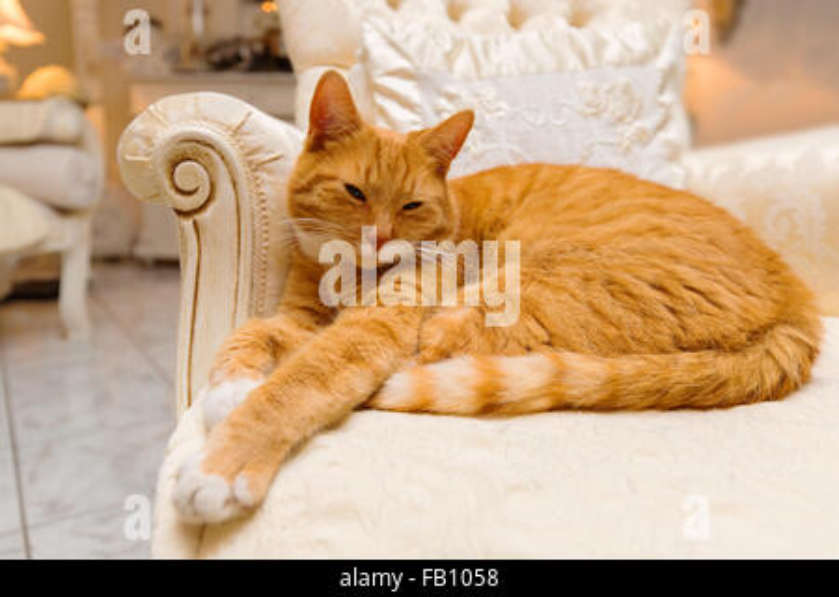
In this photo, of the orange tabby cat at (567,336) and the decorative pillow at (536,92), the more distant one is the decorative pillow.
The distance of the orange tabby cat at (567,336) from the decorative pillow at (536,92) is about 37cm.
